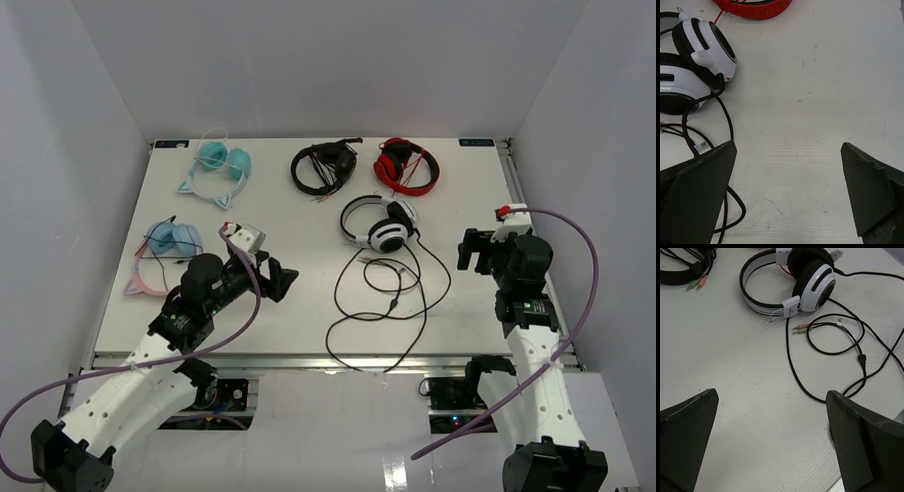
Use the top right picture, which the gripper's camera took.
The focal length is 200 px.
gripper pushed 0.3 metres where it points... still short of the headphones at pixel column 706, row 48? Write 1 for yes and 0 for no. 0
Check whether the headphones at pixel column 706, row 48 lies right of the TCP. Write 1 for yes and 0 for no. 0
